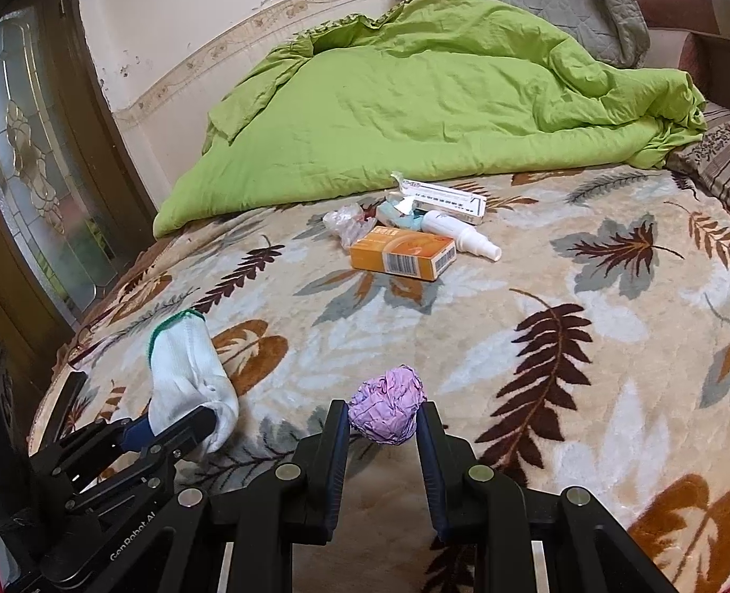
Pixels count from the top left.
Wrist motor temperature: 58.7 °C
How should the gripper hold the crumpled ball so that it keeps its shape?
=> Close the jaws gently and stop as soon as the ball is held, so it isn't crushed flat.
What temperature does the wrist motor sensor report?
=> The wrist motor sensor reports 58.7 °C.
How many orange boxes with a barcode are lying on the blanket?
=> Just one
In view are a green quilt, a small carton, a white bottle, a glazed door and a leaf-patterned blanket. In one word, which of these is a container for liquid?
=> Bottle
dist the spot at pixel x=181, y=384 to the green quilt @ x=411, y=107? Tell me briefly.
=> Straight-line distance, the spot at pixel x=181, y=384 to the green quilt @ x=411, y=107: 592 mm.
